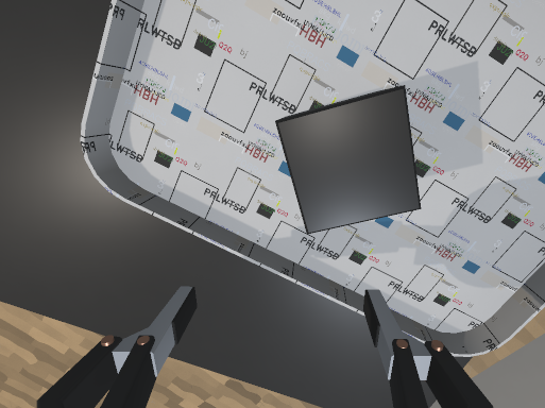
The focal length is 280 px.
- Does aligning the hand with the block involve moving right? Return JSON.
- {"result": true}
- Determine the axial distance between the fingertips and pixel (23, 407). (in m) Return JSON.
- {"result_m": 0.060}
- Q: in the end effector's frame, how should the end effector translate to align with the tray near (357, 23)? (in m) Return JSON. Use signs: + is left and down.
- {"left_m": -0.043, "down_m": -0.146}
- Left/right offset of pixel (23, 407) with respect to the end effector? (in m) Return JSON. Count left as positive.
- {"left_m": 0.260}
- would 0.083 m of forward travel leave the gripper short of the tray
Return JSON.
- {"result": false}
